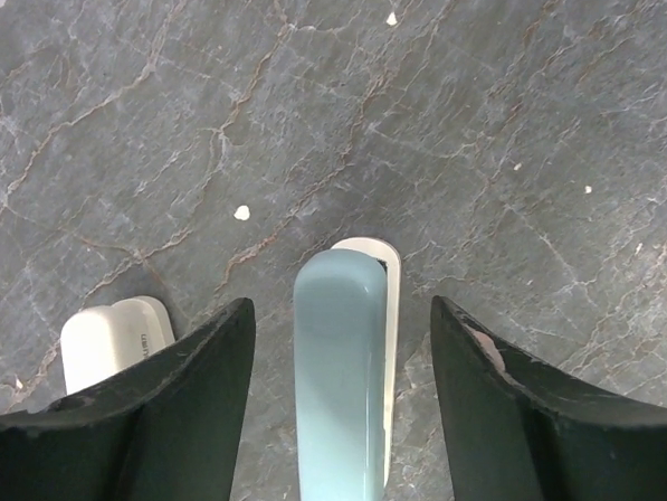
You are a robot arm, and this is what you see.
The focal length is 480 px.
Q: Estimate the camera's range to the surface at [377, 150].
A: 18.9 centimeters
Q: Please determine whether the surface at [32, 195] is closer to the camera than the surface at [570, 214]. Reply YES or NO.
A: NO
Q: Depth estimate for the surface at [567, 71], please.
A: 16.7 centimeters
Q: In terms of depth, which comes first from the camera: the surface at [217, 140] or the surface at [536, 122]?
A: the surface at [536, 122]
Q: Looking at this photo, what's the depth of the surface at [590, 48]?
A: 16.4 centimeters
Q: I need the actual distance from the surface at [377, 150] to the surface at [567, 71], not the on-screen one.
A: 7.3 centimeters
